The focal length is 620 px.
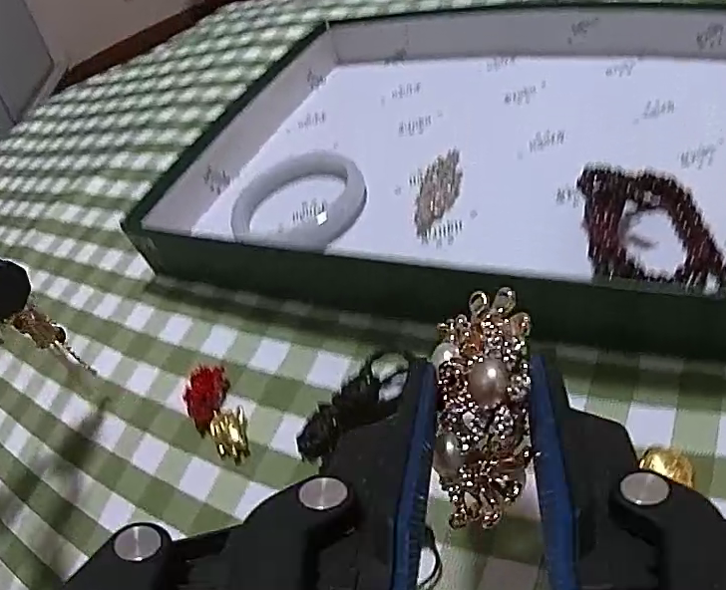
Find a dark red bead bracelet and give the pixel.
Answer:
(647, 228)

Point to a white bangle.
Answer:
(300, 199)

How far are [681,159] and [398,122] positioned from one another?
156mm

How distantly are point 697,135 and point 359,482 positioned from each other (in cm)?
24.1

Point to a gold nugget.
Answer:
(667, 462)

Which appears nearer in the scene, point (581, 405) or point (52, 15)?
point (581, 405)

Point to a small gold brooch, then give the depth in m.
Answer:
(437, 189), 0.265 m

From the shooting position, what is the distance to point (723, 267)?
0.612 feet

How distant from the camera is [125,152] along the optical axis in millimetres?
429

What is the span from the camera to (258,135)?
1.164 ft

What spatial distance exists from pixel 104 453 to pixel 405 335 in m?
0.137

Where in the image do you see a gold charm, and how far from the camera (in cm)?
(215, 410), 22.8 cm

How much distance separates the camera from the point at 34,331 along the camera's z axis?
0.214 m

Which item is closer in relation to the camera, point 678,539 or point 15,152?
point 678,539

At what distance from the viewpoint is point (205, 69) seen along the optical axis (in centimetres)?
50.0

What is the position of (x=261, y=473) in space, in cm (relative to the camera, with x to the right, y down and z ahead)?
(-3.7, 6.2, 20.5)

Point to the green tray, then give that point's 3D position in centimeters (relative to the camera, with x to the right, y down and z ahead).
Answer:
(700, 313), at (9.6, 0.7, 15.7)

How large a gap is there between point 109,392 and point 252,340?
0.075m

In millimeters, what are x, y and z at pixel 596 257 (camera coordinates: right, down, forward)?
(81, -12, 201)

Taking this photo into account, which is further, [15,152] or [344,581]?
[15,152]

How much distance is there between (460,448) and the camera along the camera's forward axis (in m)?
0.120

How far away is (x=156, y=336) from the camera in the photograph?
0.274m

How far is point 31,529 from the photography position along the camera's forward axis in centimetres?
21.8
